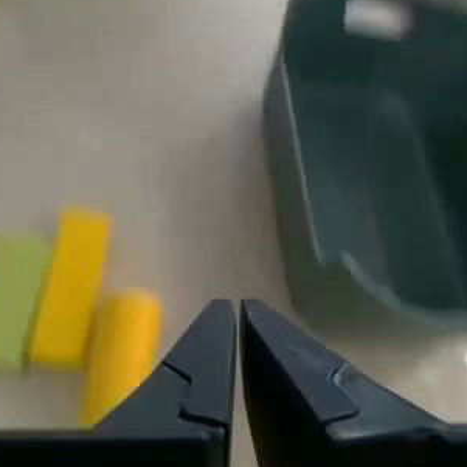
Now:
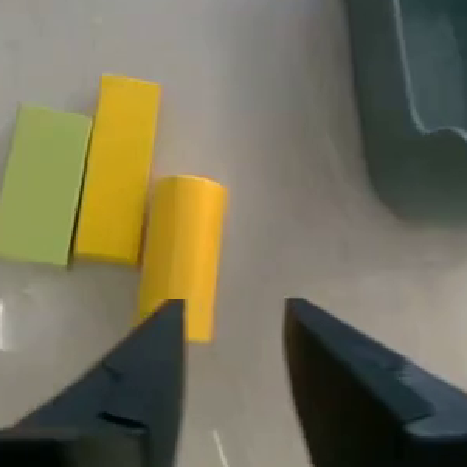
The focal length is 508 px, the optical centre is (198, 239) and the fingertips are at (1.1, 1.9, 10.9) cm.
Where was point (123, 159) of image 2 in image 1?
[77, 276]
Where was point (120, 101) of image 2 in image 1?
[78, 227]
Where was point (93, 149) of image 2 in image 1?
[50, 272]
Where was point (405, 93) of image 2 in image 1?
[308, 229]
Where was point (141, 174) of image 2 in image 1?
[91, 290]
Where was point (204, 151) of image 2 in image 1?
[147, 274]
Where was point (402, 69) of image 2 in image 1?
[307, 213]
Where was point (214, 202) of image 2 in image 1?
[153, 311]
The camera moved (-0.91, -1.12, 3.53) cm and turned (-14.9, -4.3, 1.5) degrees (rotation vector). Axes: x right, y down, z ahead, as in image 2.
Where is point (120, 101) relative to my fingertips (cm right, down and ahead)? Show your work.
In image 1: (78, 227)
Lens distortion: small
Corrected for the turn = (78, 227) rotated by (14.9, 4.3, -1.5) degrees = (112, 95)
Disparity in x = 112 - 120 = -8 px, too small to triangulate
Depth ~ 20.9 cm
Right of the camera = (x - centre x) * depth / focal length = (120 - 198) * 20.9 / 508 = -3.2 cm
Down from the camera = (y - centre y) * depth / focal length = (101 - 239) * 20.9 / 508 = -5.7 cm
From the fingertips = (right, down, depth) - fingertips = (-3.2, -5.7, 20.9) - (1.1, 1.9, 10.9) = (-4.3, -7.6, 10.0) cm
Would closing now pinch that exact spot? no
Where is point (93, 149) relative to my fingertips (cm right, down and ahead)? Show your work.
In image 1: (50, 272)
Lens distortion: small
Corrected for the turn = (50, 272) rotated by (14.9, 4.3, -1.5) degrees = (88, 143)
Disparity in y = 143 - 149 = -6 px, too small to triangulate
Depth ~ 20.4 cm
Right of the camera = (x - centre x) * depth / focal length = (93 - 198) * 20.4 / 508 = -4.2 cm
Down from the camera = (y - centre y) * depth / focal length = (149 - 239) * 20.4 / 508 = -3.6 cm
From the fingertips = (right, down, depth) - fingertips = (-4.2, -3.6, 20.4) - (1.1, 1.9, 10.9) = (-5.3, -5.5, 9.5) cm
Would closing now pinch that exact spot? no
